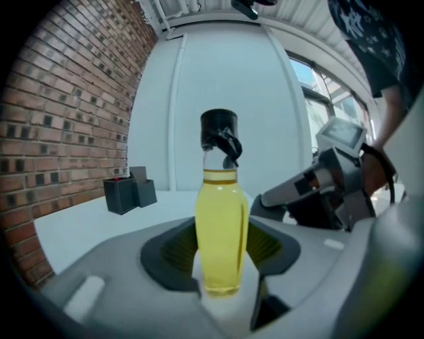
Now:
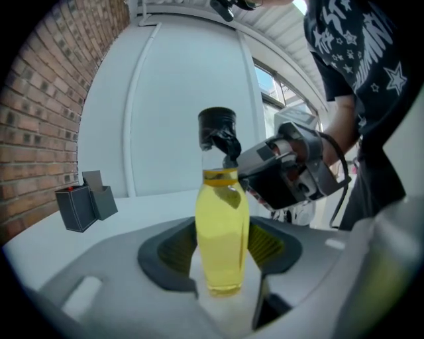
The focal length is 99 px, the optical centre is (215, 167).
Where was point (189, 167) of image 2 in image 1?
hidden
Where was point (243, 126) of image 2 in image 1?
[284, 123]
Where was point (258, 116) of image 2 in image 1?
[300, 112]
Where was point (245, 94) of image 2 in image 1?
[284, 89]
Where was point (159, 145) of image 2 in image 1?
[200, 145]
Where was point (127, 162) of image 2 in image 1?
[170, 160]
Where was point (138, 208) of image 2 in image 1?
[176, 201]
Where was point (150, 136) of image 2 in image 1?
[191, 138]
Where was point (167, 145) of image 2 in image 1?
hidden
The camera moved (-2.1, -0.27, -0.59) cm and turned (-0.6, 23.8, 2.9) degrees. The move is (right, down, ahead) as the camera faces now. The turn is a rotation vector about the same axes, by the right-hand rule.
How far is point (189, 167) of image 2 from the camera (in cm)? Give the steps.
In image 1: hidden, so can't triangulate
Depth by eye: about 56.9 cm
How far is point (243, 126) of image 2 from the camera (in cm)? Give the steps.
In image 1: (284, 123)
Lens distortion: too large to triangulate
Depth by eye: about 68.3 cm
